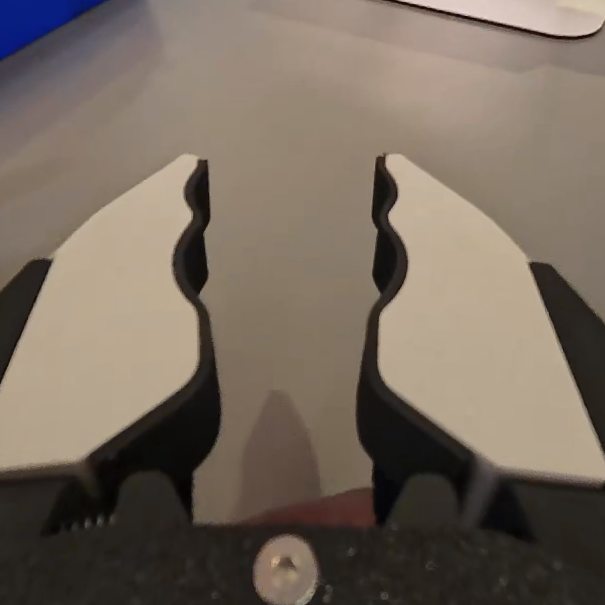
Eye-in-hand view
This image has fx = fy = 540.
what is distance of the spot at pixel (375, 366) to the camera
Roughly 7.7 cm.
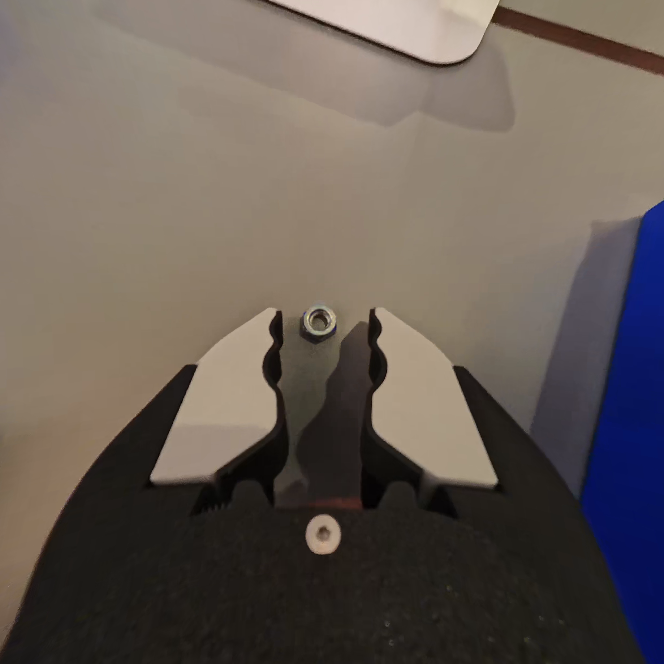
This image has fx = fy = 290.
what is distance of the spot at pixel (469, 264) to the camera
Roughly 16.6 cm.
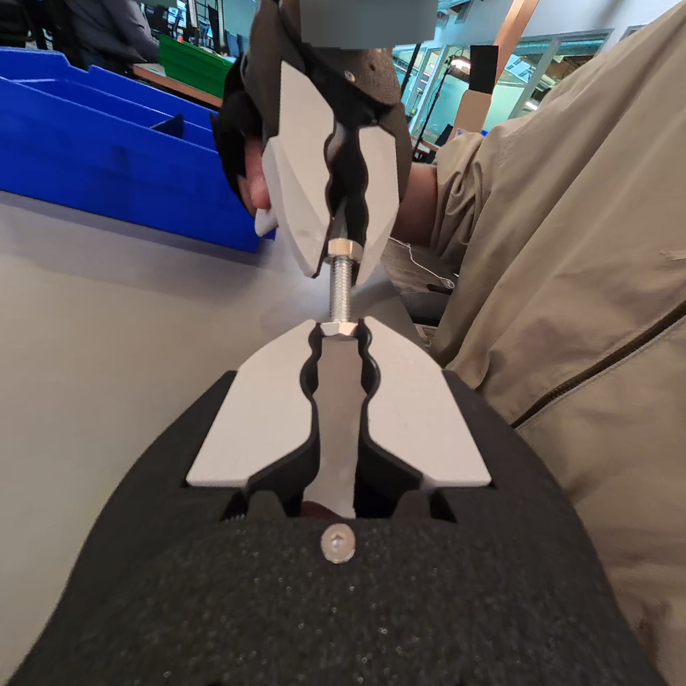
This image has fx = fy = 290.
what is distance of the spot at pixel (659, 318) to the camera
Roughly 19.8 cm.
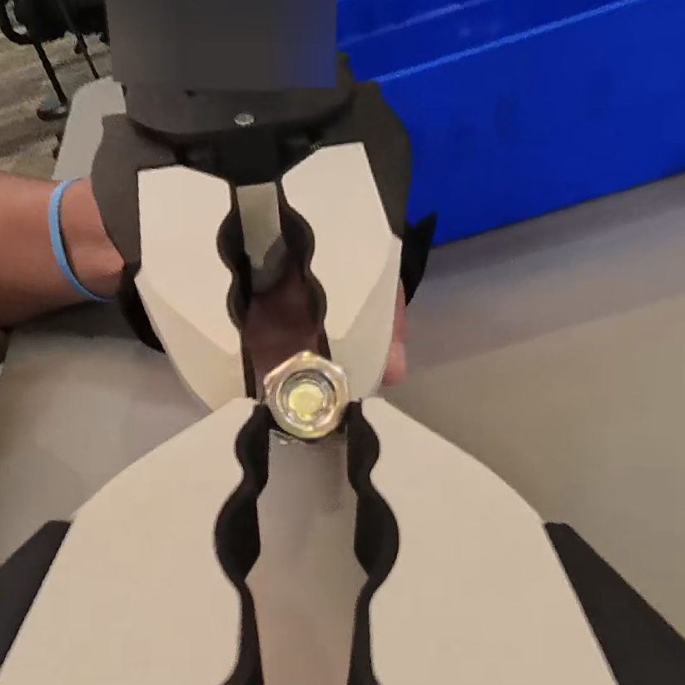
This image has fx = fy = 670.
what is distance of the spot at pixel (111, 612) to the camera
Roughly 7.4 cm.
